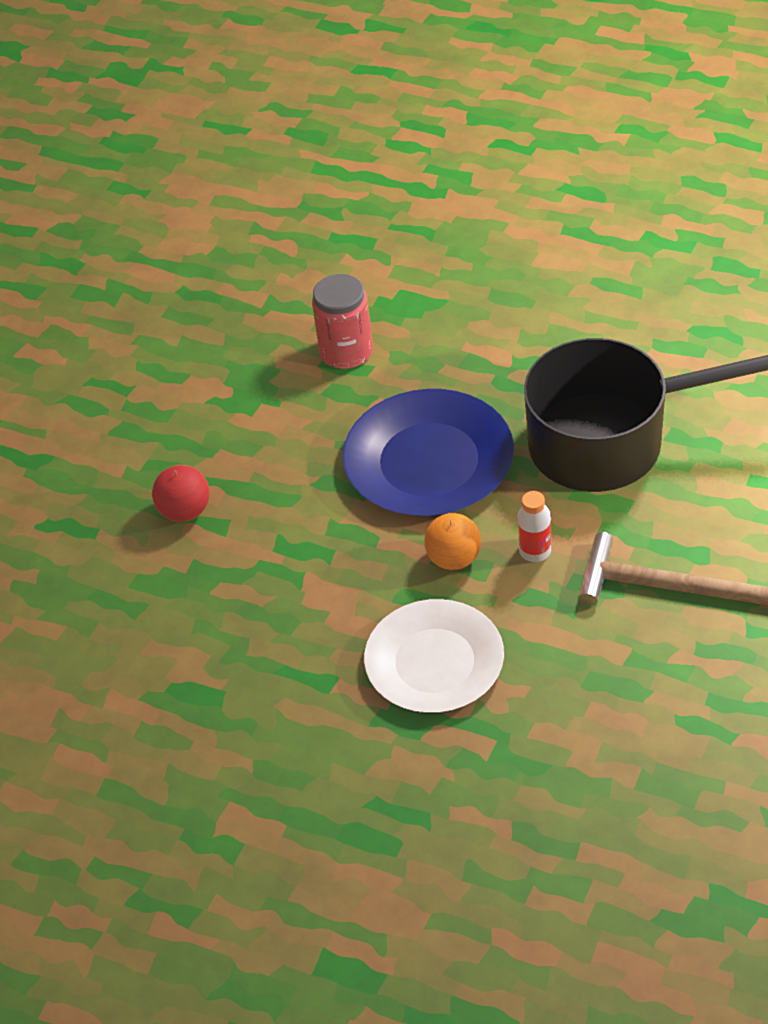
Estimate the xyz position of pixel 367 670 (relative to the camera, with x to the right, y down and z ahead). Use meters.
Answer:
(-0.022, 0.211, 2.577)

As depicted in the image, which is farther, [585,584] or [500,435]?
[500,435]

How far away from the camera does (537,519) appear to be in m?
2.635

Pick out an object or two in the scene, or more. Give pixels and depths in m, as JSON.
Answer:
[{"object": "hammer", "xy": [657, 578], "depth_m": 2.630}, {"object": "bottle", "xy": [534, 528], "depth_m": 2.641}]

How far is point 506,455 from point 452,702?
1.427 ft

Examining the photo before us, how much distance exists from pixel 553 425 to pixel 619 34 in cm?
96.7

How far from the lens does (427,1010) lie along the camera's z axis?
227.1 centimetres

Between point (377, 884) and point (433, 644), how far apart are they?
0.368 meters

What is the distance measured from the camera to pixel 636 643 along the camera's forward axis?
2591 millimetres

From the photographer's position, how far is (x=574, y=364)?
9.327ft

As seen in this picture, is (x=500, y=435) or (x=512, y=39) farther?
(x=512, y=39)

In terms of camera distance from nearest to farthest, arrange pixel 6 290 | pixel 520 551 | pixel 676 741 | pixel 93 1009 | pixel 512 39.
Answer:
pixel 93 1009 → pixel 676 741 → pixel 520 551 → pixel 6 290 → pixel 512 39

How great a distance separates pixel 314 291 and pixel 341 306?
0.180 feet

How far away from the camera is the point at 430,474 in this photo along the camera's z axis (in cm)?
281.3

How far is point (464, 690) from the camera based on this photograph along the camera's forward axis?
2551 mm

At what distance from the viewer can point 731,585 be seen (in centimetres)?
260.9

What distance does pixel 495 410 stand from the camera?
2859mm

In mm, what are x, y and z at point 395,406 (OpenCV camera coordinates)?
(17, -157, 2889)
